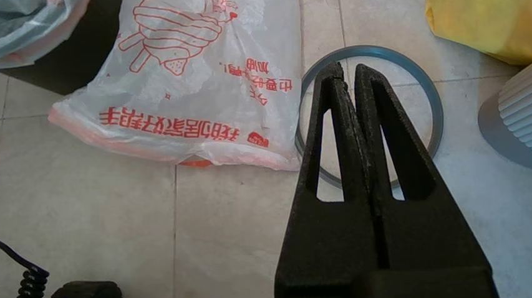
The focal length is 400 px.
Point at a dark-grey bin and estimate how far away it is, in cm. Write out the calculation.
Position in the image: (79, 53)
Edge pixels: (34, 85), (121, 0)
Span in pixels = √((121 - 34)² + (85 - 0)²) = 122 px
Actual span ≈ 17.8 cm
Distance from the camera = focal length × actual span / span in pixels = 400 × 17.8 / 122 = 58.4 cm
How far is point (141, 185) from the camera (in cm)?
65.8
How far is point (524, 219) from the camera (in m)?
0.65
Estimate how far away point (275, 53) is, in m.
0.71
